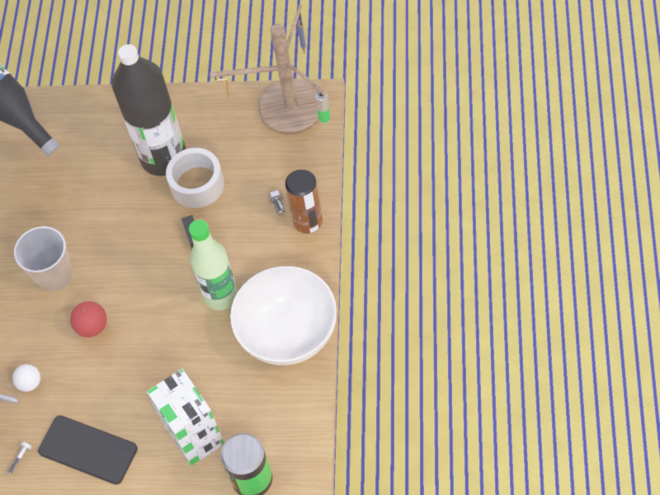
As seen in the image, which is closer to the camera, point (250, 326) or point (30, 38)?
point (250, 326)

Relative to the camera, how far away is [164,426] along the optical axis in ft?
7.064

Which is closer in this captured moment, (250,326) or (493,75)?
(250,326)

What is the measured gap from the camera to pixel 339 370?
9.356 ft

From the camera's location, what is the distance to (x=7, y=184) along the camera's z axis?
2.426m

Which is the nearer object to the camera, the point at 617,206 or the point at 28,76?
the point at 617,206

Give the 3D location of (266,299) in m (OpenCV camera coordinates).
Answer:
(-0.109, 0.088, 2.247)

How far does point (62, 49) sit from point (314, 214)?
4.350 ft

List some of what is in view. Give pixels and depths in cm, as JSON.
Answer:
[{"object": "box", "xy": [186, 417], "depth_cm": 201.0}]

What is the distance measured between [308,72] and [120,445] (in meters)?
1.360

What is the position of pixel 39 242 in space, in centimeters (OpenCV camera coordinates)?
(-50.3, -0.9, 228.6)

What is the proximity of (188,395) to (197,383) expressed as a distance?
0.175 m

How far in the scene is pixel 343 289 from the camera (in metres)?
2.946

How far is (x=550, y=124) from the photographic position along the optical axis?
3115 mm

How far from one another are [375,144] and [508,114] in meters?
0.324

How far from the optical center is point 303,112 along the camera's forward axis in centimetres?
243.5

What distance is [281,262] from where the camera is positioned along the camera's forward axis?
230.1 centimetres

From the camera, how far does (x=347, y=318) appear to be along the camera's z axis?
9.550 ft
